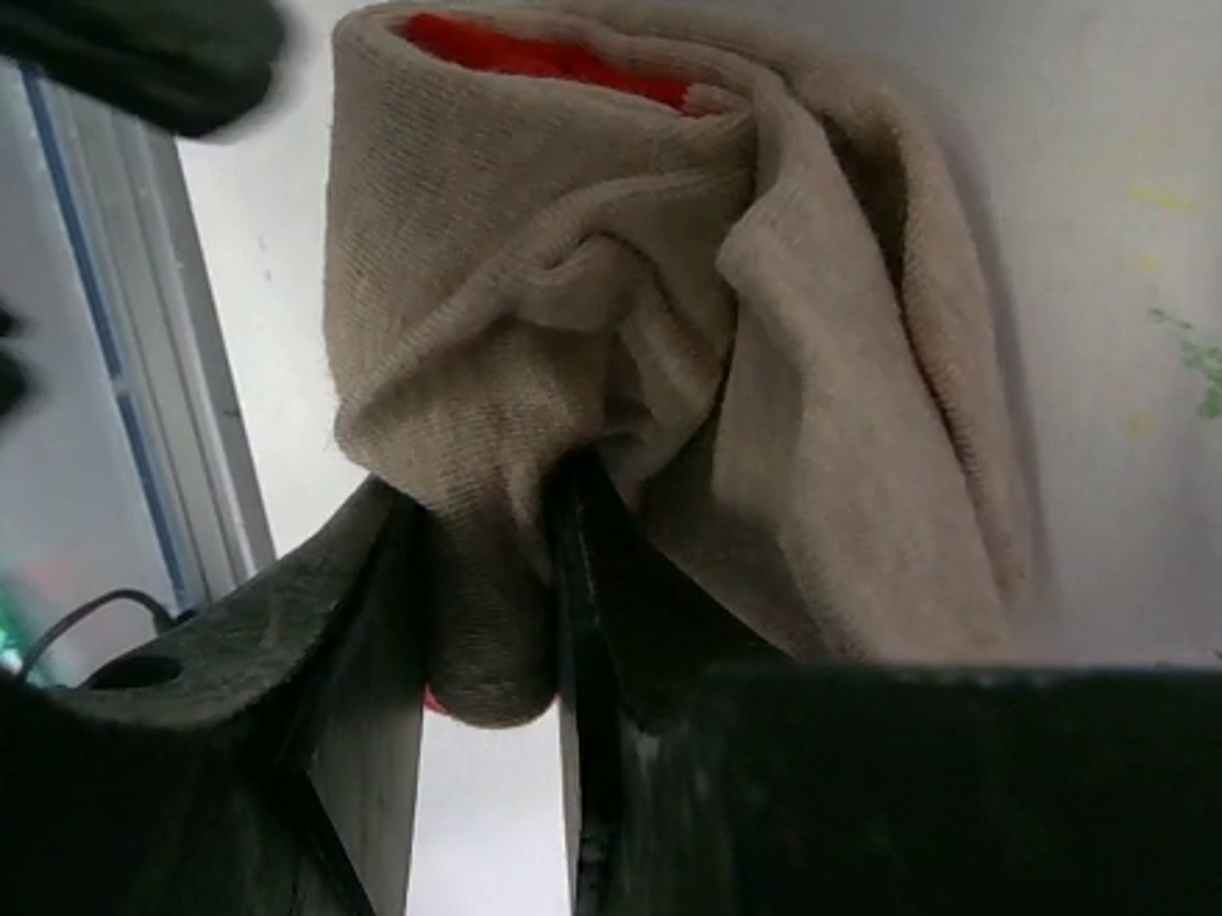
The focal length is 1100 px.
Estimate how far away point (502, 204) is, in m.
0.111
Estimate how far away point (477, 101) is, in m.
0.110
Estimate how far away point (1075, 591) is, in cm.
10.9
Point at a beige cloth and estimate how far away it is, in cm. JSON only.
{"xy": [786, 246], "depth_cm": 9.9}
